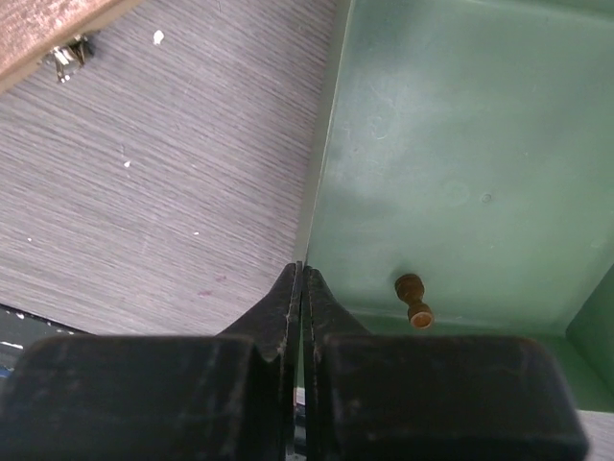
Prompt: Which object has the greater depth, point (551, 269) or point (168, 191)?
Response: point (551, 269)

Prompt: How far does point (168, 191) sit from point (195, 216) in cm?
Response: approximately 1.9 centimetres

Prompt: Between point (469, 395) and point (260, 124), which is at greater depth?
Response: point (260, 124)

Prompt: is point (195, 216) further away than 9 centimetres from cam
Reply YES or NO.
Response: YES

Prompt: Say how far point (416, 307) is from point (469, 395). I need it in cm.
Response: approximately 18.5 centimetres

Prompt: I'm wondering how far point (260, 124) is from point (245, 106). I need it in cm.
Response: approximately 1.1 centimetres

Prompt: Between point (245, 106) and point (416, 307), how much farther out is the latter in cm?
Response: approximately 3.7 centimetres

